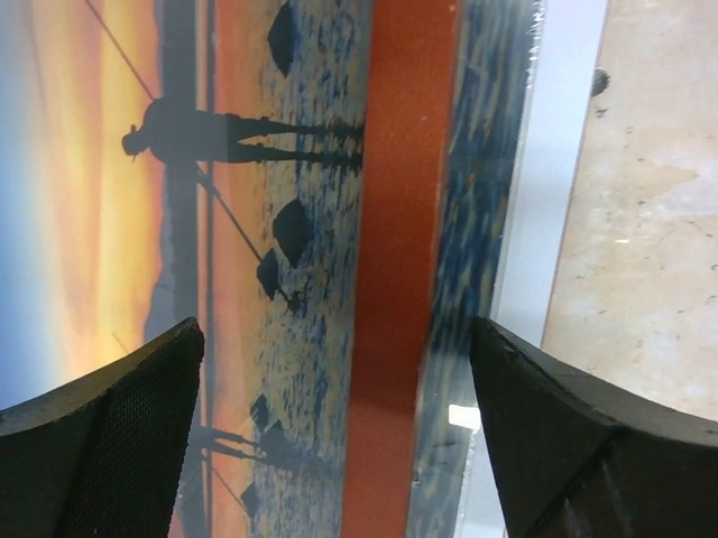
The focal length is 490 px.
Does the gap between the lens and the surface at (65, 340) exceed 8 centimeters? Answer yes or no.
yes
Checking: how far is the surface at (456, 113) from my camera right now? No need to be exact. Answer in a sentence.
The camera is separated from the surface at (456, 113) by 13 centimeters.
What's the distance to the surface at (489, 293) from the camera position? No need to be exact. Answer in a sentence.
The distance from the camera to the surface at (489, 293) comes out to 15 centimeters.
